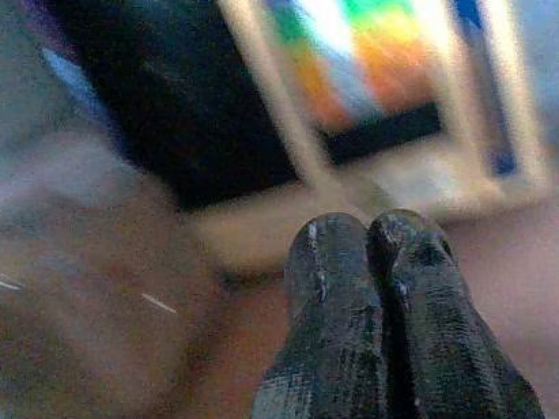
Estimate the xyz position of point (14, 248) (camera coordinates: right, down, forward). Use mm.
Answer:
(-120, 18, 263)

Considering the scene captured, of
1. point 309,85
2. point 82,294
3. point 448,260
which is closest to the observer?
point 448,260

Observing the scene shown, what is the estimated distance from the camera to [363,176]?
307mm

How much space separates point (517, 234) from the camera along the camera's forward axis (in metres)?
0.31

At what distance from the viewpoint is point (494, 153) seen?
11.33 inches

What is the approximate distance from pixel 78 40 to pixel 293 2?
0.417ft

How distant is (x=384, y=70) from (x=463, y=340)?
23.6 centimetres

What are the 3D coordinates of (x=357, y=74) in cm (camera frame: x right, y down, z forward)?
(4.1, -7.0, 28.3)

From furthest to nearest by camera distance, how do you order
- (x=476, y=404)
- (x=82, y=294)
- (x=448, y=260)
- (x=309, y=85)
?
1. (x=309, y=85)
2. (x=82, y=294)
3. (x=448, y=260)
4. (x=476, y=404)

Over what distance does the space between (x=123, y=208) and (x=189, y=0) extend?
11.2 cm

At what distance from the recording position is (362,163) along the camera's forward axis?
0.999 ft

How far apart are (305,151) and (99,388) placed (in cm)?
16.5

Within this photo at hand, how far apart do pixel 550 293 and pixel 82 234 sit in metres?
0.23

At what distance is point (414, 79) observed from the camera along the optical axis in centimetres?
27.8

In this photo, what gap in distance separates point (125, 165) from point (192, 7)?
8.9cm

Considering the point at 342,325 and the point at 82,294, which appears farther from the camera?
the point at 82,294

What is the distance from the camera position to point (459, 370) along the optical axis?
0.06m

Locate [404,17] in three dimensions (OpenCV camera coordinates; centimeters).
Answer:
(6.2, -9.5, 26.6)

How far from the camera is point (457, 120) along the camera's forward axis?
0.28 meters

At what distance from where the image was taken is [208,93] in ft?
1.01

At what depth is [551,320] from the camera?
0.800ft

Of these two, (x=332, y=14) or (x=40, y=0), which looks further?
(x=40, y=0)
